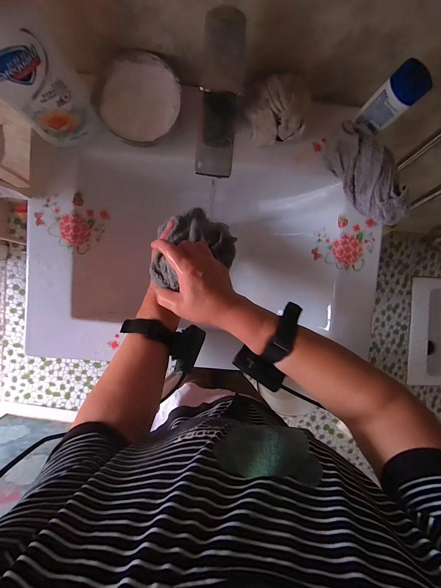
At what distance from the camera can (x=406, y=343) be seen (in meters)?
1.38

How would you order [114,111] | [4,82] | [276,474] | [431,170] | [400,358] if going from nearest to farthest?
1. [276,474]
2. [4,82]
3. [114,111]
4. [431,170]
5. [400,358]

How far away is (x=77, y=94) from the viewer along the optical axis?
1.137 feet

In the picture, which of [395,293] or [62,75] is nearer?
[62,75]

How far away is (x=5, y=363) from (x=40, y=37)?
1.38 m

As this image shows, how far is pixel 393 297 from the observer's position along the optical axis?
1.34 metres

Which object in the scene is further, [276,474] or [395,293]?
[395,293]

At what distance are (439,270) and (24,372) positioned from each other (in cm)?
209.3

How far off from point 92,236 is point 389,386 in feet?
1.60

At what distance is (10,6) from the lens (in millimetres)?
238

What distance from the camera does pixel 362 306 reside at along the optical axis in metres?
0.47

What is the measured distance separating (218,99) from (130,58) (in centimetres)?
20.2

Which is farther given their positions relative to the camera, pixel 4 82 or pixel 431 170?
pixel 431 170

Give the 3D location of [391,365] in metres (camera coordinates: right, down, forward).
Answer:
(0.881, 0.370, 1.357)

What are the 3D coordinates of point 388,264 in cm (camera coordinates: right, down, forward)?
(85.2, -14.9, 133.8)

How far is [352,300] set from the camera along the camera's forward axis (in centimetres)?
46.8

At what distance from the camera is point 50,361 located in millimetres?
1242

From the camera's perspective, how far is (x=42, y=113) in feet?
1.11

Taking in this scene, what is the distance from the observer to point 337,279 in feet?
1.53

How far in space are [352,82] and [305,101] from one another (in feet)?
0.30

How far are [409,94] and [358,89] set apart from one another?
11.2cm

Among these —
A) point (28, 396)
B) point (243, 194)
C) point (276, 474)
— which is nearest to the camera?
point (276, 474)

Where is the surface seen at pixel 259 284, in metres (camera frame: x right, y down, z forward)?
(0.082, -0.020, 0.559)
